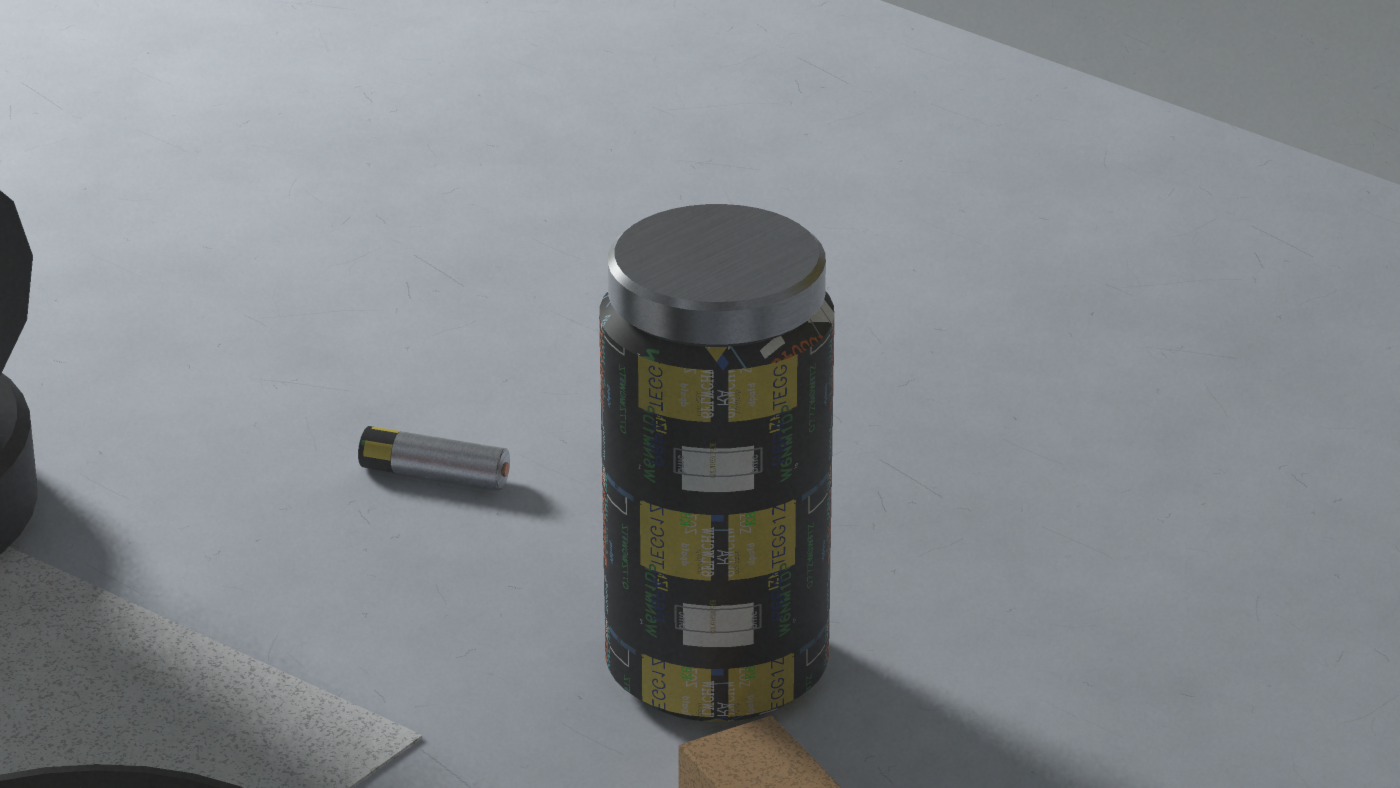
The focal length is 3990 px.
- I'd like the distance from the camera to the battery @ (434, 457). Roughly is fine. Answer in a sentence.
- Relative to the camera, the battery @ (434, 457) sits at a depth of 134 cm.
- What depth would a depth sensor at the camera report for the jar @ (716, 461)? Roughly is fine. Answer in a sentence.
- The camera sees the jar @ (716, 461) at a depth of 117 cm.
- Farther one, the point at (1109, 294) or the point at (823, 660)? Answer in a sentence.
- Of the point at (1109, 294) and the point at (823, 660), the one farther from the camera is the point at (1109, 294).
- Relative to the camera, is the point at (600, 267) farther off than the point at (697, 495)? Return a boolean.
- true
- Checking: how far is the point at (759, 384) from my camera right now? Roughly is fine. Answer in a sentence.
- The point at (759, 384) has a depth from the camera of 116 cm.
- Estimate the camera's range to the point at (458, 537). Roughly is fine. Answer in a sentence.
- The point at (458, 537) appears at a camera distance of 132 cm.
